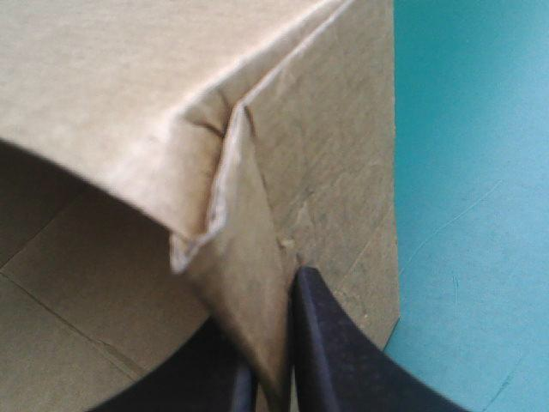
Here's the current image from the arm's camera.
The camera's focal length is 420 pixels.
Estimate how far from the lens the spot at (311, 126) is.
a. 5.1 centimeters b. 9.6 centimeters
b
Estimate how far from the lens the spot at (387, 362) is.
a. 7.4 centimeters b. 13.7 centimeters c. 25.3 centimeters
a
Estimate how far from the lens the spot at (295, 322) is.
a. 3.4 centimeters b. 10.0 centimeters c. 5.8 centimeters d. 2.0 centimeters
b
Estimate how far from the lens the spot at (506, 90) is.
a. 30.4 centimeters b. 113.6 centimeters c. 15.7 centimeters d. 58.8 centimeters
a
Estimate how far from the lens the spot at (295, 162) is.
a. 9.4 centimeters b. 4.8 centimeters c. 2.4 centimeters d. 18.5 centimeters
a
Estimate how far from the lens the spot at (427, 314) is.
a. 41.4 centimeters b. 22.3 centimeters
b
